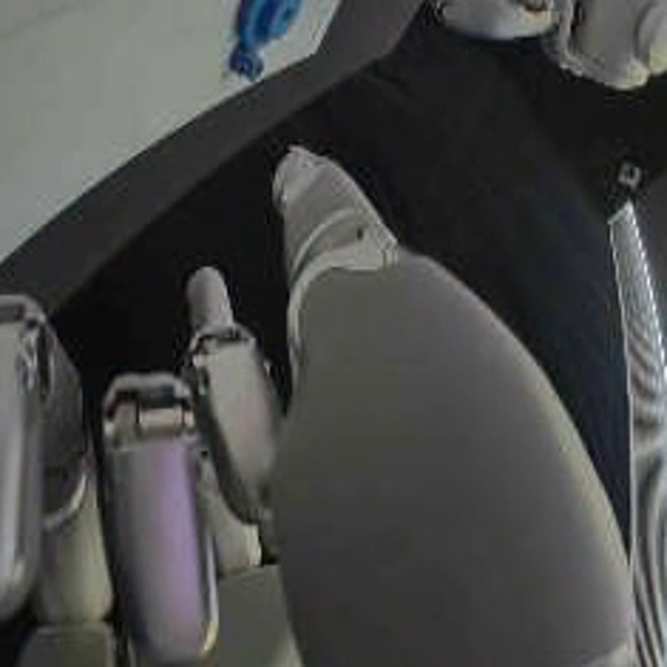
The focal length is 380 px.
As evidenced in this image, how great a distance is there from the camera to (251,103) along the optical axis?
0.351m

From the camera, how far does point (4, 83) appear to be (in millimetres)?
101

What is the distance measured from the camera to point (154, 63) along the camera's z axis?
0.181 m

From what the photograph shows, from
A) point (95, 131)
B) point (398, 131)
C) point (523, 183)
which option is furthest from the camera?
point (523, 183)

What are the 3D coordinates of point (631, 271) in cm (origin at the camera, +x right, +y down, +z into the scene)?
(174.4, -29.5, 183.5)

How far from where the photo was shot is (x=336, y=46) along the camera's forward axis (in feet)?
1.449

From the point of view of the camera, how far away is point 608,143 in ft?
6.678

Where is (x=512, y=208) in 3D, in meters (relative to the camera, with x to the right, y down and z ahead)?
(0.770, -0.431, 1.513)

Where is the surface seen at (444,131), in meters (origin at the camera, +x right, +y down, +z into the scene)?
(0.463, -0.672, 1.474)

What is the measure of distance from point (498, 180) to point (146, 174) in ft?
5.278

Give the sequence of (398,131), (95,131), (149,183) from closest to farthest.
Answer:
(95,131) → (149,183) → (398,131)

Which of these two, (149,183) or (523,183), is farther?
(523,183)

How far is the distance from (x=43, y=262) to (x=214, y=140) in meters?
0.187

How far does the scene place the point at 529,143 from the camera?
1922 mm

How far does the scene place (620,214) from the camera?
2142 mm

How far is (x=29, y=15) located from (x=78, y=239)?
0.536ft

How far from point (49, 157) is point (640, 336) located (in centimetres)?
219.6

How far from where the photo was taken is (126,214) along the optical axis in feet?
0.907

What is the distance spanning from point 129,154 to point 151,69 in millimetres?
54

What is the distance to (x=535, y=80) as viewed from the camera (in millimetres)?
2054

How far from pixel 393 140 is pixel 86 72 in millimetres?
1271

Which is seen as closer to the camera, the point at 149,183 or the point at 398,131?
the point at 149,183
